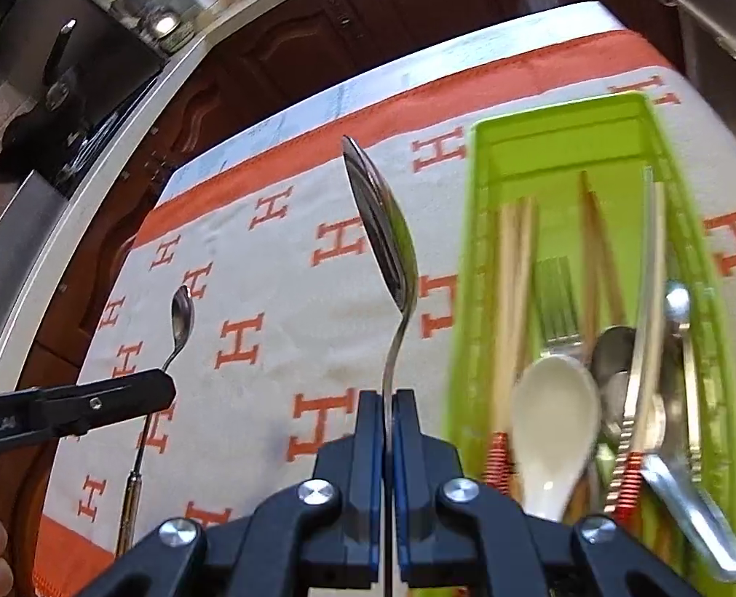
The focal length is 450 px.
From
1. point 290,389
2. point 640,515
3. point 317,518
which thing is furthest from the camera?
point 290,389

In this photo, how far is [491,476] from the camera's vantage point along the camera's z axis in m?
0.176

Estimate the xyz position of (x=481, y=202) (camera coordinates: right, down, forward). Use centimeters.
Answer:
(6.4, -5.4, 24.0)

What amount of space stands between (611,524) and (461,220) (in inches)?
9.58

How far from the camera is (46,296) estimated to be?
19.61 inches

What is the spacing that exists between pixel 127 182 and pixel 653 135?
0.753 m

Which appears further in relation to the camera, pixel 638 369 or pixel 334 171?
pixel 334 171

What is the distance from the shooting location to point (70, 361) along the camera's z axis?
53.0 cm

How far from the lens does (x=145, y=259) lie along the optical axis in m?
0.517

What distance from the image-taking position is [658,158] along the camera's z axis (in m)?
0.205

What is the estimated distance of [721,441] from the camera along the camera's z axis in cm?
12.2

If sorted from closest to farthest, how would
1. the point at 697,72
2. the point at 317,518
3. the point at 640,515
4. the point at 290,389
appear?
the point at 317,518
the point at 640,515
the point at 290,389
the point at 697,72

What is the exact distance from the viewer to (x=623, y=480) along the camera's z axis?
0.461 ft

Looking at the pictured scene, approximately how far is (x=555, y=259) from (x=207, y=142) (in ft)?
2.804

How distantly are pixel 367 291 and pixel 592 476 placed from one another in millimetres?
185

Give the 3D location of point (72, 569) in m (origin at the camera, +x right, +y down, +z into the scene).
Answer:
(-0.280, 0.256, 0.290)

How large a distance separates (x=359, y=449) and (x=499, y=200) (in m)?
0.214

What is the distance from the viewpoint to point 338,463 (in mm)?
94

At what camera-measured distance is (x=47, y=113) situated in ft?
2.116

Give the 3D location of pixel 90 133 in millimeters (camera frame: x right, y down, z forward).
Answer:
(-633, -368, 814)

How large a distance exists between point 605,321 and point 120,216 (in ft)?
2.346

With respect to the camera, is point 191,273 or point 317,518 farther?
point 191,273
